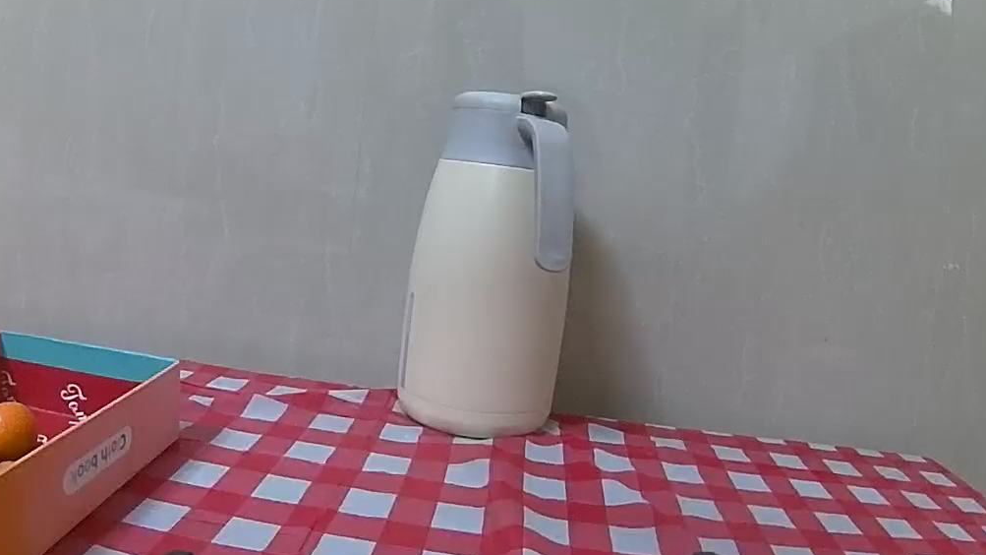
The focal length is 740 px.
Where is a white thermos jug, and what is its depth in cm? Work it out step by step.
Pixel: (493, 248)
Edge pixels: (470, 436), (511, 93)
Span in pixels = sqrt((511 - 470)**2 + (436 - 93)**2) = 345 px
Actual span ~ 26.2 cm
Depth = focal length * actual span / span in pixels = 740 * 26.2 / 345 = 56.2 cm
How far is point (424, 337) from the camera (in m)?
0.57
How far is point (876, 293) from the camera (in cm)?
64.3
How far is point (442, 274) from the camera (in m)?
0.55
